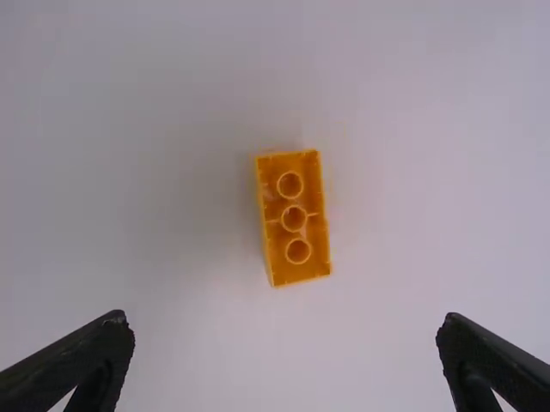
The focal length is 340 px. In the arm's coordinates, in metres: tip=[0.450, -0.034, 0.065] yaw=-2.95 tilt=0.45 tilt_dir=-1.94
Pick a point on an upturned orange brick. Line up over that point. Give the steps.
Upturned orange brick: pixel (294, 220)
Where the gripper would land: (241, 260)
Error right in the picture ≈ 0.023 m
Error up in the picture ≈ 0.024 m
Picture right, in the arm's axes = (cos(yaw), sin(yaw)) = (cos(-2.95), sin(-2.95)) = (-0.982, -0.190)
Picture up, in the arm's axes = (-sin(yaw), cos(yaw)) = (0.190, -0.982)
Move = error right × picture right + error up × picture up = 0.023 × (-0.982, -0.190) + 0.024 × (0.190, -0.982) = (-0.018, -0.028) m
Goal = tip + move = (0.450, -0.034) + (-0.018, -0.028) = (0.432, -0.062) m
Distance to move = √((-0.018)² + (-0.028)²) = 0.033 m
Lined up before moving (within 0.02 m)? 0.033 ≥ 0.02, so no
